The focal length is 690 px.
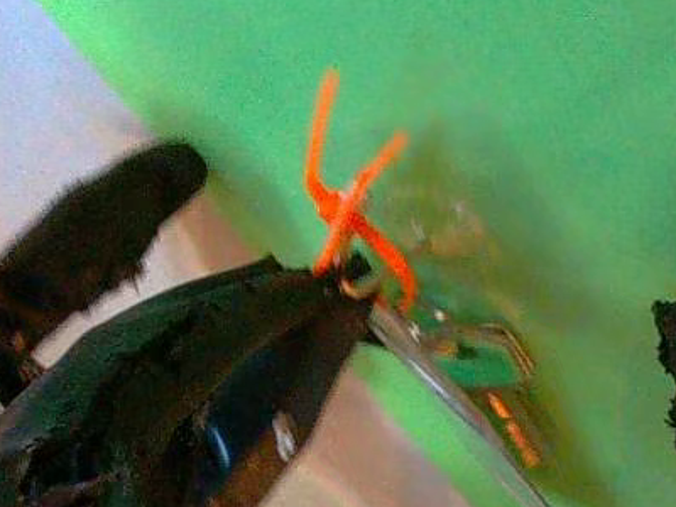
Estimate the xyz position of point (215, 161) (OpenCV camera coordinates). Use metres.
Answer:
(-0.031, -0.023, 0.175)

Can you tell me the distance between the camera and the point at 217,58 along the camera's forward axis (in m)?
0.138

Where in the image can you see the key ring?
(362,274)

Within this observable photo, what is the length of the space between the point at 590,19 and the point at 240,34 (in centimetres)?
6.9

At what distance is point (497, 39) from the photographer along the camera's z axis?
0.299 feet

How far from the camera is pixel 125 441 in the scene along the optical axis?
0.070 metres

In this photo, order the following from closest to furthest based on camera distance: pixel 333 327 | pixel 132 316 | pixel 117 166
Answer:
pixel 132 316, pixel 333 327, pixel 117 166

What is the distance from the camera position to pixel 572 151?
0.322 ft

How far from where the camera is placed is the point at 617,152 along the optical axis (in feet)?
0.306

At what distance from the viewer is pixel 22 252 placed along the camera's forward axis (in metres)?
0.178

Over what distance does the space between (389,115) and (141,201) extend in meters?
0.093

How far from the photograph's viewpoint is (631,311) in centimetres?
11.9

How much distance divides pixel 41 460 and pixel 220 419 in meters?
0.058

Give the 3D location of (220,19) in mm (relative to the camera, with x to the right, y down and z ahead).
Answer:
(-22, -43, 127)

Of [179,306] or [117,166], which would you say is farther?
[117,166]

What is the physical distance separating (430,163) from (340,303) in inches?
1.26

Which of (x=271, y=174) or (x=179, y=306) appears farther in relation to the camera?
(x=271, y=174)

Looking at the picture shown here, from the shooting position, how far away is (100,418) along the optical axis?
69 mm
